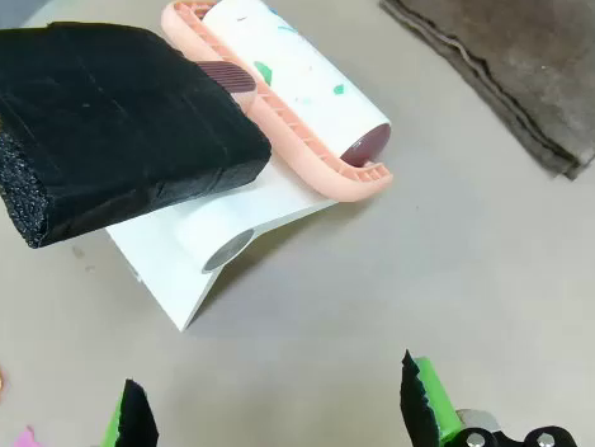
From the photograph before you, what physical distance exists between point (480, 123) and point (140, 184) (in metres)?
0.209

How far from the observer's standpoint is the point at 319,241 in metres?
0.244

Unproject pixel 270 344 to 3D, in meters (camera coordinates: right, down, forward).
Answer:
(-0.014, 0.064, 0.235)

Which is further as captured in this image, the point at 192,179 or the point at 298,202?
the point at 298,202

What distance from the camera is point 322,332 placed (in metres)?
0.235

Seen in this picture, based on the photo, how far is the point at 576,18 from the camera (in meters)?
0.259

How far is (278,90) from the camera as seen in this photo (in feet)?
0.641

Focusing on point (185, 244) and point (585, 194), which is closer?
point (185, 244)

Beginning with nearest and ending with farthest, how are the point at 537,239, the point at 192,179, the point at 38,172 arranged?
the point at 38,172
the point at 192,179
the point at 537,239

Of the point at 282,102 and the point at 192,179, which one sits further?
the point at 282,102

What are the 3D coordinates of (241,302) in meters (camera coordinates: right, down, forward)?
(-0.030, 0.042, 0.240)

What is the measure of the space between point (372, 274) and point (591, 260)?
13.5 centimetres

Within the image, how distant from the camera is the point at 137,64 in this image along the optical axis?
13.8 cm

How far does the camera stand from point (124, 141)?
11.3cm

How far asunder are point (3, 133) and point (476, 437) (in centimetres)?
13.4

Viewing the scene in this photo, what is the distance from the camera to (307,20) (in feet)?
0.886

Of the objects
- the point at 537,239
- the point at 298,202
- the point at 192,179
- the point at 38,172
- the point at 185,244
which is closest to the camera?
the point at 38,172

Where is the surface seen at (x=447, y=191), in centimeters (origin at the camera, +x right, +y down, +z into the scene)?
(8.3, -1.9, 24.5)

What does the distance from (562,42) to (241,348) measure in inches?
10.92

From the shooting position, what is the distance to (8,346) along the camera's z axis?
24.1 centimetres

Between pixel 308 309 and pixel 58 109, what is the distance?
166 millimetres

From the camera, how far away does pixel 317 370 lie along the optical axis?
231 millimetres

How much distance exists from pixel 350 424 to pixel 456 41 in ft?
0.751
